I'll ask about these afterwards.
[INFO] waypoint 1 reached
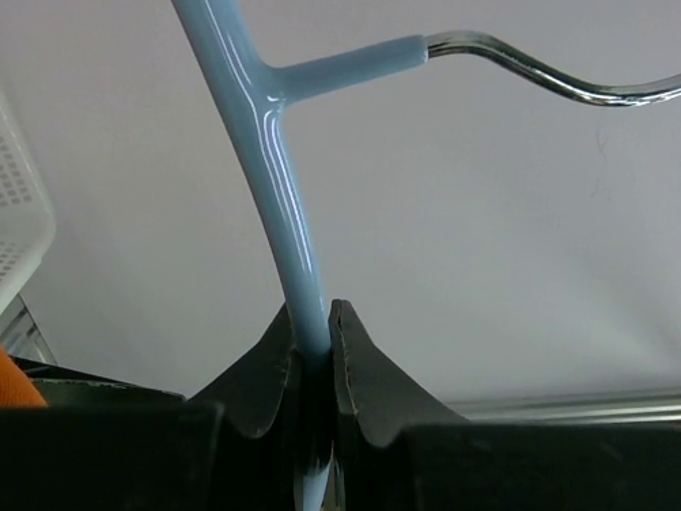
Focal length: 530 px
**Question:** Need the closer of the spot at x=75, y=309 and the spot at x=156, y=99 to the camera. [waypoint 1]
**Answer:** The spot at x=156, y=99 is closer.

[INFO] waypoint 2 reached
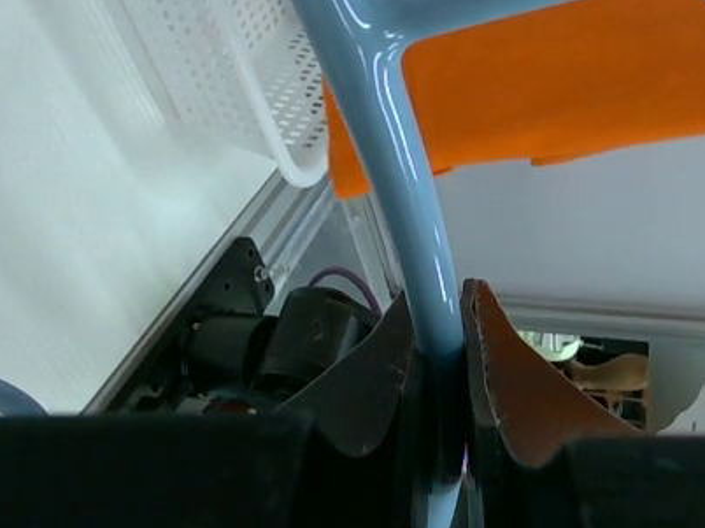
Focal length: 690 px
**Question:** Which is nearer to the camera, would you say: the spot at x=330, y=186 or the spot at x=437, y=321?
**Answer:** That's the spot at x=437, y=321.

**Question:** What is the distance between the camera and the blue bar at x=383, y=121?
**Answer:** The blue bar at x=383, y=121 sits about 82 millimetres away.

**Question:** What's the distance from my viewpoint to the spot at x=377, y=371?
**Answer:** Roughly 95 millimetres.

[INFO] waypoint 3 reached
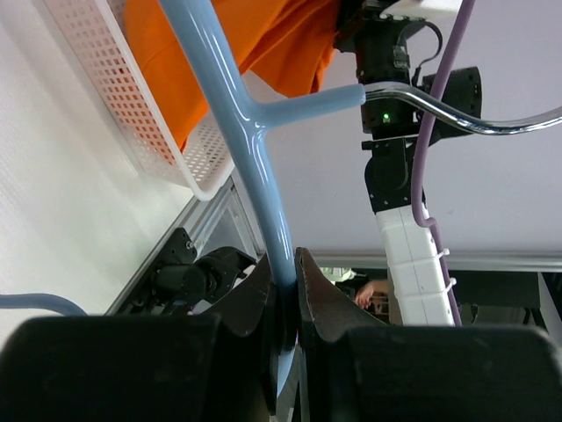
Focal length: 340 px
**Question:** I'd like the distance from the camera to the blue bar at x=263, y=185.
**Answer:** 81 millimetres or so.

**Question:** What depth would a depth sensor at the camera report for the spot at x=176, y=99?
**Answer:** I'd say 416 millimetres.

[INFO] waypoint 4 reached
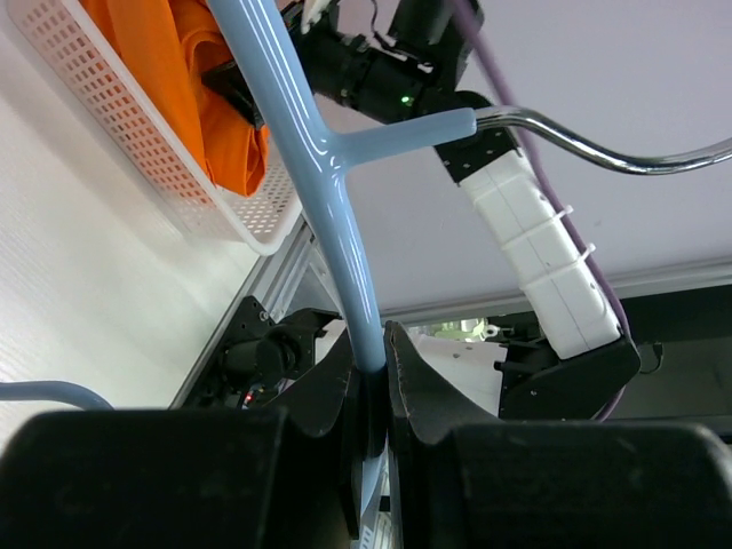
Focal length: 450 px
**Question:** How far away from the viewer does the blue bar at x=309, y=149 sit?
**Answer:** Approximately 72 millimetres.

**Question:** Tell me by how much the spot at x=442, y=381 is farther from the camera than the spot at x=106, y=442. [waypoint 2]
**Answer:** My estimate is 67 millimetres.

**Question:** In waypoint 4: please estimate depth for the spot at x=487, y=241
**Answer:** 738 millimetres from the camera.

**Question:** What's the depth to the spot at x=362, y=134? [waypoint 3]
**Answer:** 634 millimetres from the camera.

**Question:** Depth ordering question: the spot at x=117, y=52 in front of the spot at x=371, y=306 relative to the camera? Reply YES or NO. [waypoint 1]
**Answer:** YES

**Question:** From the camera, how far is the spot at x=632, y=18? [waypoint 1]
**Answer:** 495 millimetres or so.

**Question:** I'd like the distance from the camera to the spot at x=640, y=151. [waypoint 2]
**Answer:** 628 millimetres from the camera.

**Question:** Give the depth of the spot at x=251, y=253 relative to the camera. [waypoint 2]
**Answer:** It's 594 millimetres away.

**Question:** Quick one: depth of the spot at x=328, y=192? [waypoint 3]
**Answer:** The camera is 737 millimetres from the spot at x=328, y=192.

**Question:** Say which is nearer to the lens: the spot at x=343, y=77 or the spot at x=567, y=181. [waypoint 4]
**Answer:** Should be the spot at x=343, y=77.

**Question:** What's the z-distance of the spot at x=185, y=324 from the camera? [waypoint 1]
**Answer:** 713 millimetres or so.

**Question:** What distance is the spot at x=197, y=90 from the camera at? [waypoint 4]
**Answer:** Roughly 403 millimetres from the viewpoint.

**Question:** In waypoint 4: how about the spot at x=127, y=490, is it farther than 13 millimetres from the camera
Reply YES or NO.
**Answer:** YES

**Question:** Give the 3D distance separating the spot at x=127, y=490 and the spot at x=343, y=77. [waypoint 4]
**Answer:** I get 410 millimetres.

